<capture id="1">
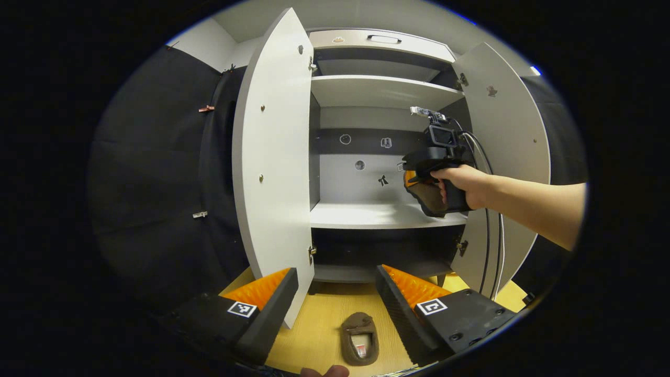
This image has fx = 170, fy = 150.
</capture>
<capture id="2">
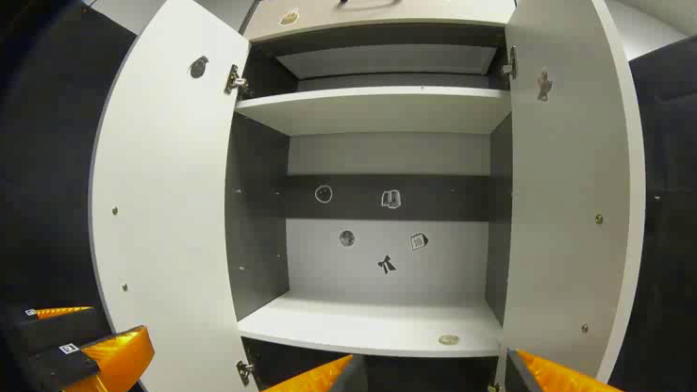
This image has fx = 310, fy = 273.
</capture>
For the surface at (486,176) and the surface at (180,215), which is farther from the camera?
surface at (486,176)
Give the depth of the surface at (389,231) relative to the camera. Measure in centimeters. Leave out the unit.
71
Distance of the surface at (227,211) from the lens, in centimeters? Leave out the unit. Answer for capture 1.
84
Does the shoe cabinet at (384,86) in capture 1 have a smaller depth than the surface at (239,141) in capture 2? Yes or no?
yes
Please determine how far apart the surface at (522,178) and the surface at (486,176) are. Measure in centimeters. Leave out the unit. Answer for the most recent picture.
34
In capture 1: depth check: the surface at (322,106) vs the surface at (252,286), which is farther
surface at (322,106)
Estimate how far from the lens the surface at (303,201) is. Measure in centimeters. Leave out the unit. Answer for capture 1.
36
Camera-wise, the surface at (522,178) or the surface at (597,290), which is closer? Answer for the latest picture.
surface at (597,290)
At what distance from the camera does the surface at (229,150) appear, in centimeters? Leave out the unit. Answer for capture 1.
80
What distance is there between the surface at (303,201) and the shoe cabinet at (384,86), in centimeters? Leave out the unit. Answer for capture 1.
46
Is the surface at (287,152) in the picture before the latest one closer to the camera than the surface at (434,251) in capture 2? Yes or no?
yes
